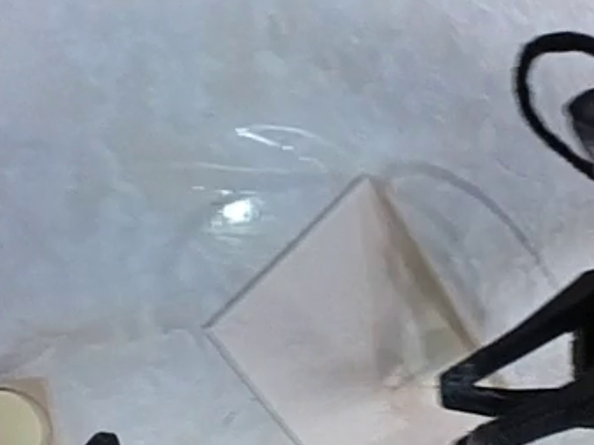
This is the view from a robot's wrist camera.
Comparing the surface at <399, 48> with the surface at <559, 173>, the nearer to the camera is the surface at <399, 48>.
